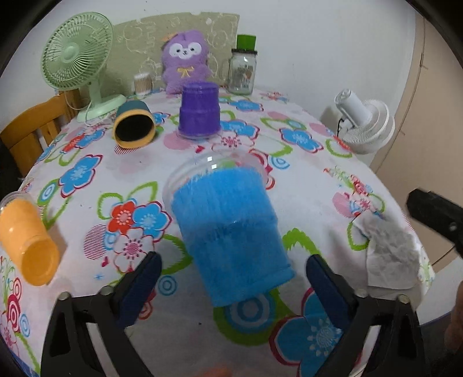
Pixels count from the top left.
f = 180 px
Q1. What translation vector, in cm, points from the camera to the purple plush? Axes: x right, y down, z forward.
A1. -12.9, -38.4, 36.1

